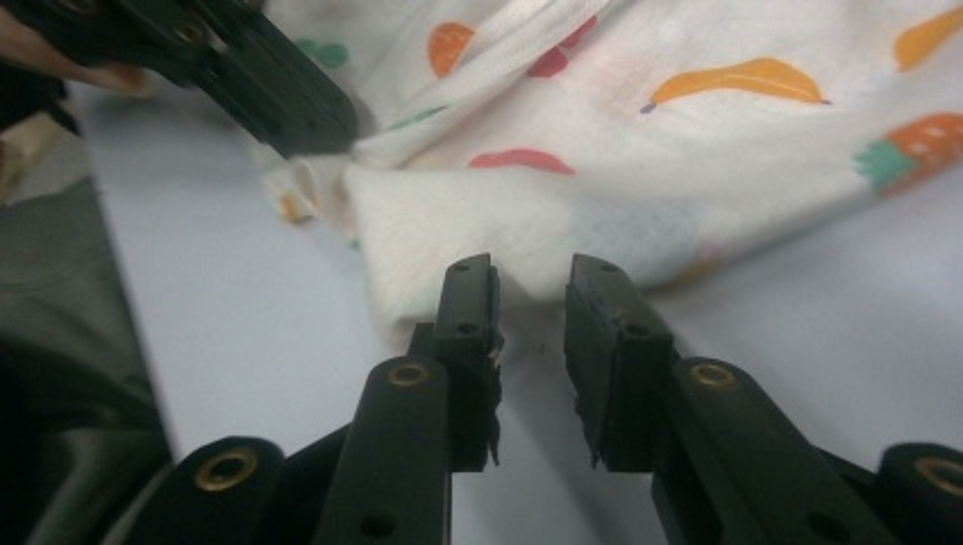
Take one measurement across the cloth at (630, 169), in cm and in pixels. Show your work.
True span ≈ 19.7 cm
Endpoints: (264, 169), (941, 169)
Span in pixels = 941 − 264 = 677 px
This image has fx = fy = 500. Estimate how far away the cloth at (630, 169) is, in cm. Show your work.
Depth = focal length × true span / span in pixels = 500 × 19.7 / 677 = 14.5 cm
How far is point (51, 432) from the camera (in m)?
0.231
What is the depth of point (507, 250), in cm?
11.1
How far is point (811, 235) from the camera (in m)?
0.119
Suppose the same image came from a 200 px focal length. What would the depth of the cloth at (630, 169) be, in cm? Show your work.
Depth = focal length × true span / span in pixels = 200 × 19.7 / 677 = 5.8 cm
